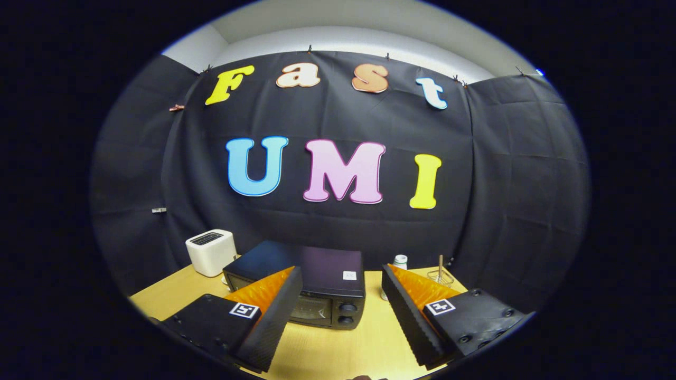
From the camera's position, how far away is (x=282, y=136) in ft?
2.403

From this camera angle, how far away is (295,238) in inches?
31.03

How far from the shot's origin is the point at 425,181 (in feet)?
2.705

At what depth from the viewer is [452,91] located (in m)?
0.779

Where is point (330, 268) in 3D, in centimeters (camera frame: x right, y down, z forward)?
(-2.9, 19.9, 38.5)

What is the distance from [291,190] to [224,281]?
0.539 meters

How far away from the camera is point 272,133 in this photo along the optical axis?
726mm

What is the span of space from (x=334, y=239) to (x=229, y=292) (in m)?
0.548

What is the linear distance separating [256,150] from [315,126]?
12.01 inches

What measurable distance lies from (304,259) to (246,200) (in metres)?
0.515

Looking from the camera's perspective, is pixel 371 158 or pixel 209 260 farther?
pixel 371 158

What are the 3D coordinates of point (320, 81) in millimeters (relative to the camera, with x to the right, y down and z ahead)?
(-116, -700, 714)

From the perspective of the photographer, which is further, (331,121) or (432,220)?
(432,220)

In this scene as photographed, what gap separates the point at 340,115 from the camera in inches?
29.50

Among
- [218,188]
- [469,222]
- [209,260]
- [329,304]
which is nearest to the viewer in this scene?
[329,304]

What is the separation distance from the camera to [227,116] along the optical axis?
0.683 metres

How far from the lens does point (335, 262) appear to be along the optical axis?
1.375 feet

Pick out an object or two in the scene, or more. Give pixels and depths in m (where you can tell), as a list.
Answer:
- wooden table (364,338)
- black toaster oven (317,279): 0.331 m
- small white bottle (400,260): 0.461 m
- wooden stick (440,272): 0.491 m
- white pop-up toaster (211,252): 0.463 m
